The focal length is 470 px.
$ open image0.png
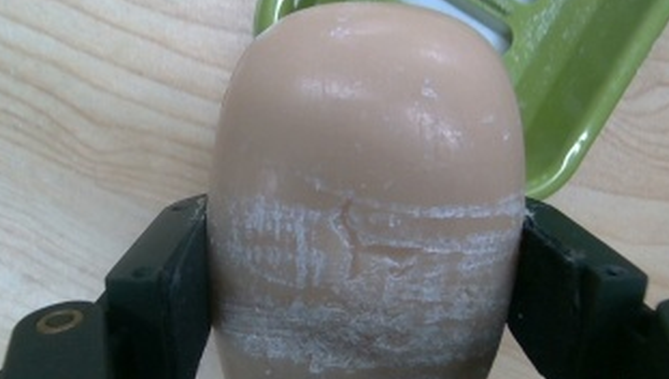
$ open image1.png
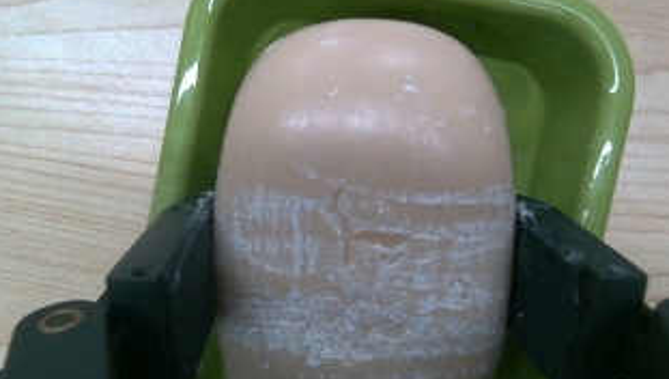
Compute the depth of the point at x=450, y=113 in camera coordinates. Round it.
Around 7 centimetres

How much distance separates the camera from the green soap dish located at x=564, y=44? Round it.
Around 10 centimetres

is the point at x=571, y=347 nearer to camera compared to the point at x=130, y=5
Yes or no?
Yes

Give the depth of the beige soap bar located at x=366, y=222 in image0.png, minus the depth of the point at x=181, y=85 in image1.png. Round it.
-2 centimetres

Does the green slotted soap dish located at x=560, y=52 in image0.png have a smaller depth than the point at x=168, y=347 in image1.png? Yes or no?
No

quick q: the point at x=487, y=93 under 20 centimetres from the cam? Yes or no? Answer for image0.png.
Yes

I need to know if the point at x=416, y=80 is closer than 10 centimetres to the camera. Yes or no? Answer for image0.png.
Yes

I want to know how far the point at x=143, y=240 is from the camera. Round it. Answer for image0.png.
Around 8 centimetres

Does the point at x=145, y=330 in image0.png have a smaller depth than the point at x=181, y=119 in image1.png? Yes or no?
Yes

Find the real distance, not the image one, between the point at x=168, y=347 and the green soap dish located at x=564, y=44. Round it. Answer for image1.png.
Around 9 centimetres

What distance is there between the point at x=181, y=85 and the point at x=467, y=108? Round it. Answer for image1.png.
Around 5 centimetres

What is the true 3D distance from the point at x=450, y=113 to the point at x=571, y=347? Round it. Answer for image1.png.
Around 4 centimetres

